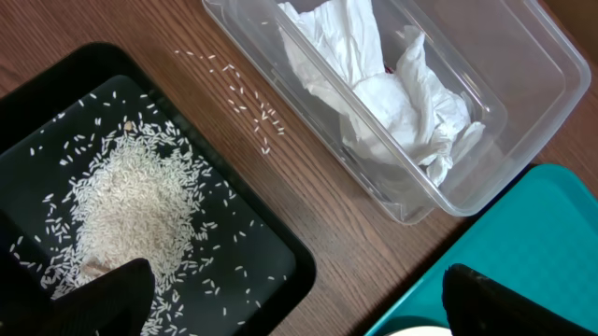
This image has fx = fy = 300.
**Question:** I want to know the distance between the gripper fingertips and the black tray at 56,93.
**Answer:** 29 cm

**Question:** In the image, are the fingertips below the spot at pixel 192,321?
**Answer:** no

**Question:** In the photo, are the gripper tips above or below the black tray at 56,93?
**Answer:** below

